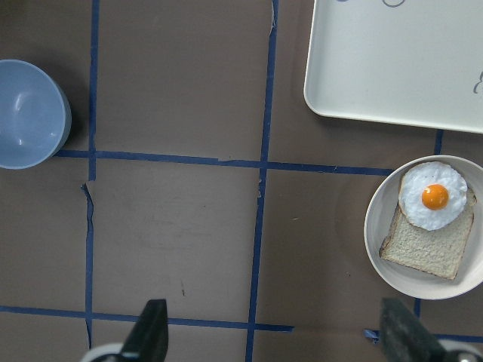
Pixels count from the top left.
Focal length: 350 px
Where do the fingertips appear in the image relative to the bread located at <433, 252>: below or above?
below
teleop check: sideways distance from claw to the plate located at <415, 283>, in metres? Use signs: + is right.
0.226
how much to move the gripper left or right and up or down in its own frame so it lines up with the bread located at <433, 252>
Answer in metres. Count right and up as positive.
0.247, -0.075
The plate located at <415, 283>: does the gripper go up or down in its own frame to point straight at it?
down
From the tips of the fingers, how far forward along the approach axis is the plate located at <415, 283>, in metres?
0.319
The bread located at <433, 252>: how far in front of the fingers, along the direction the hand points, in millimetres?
317
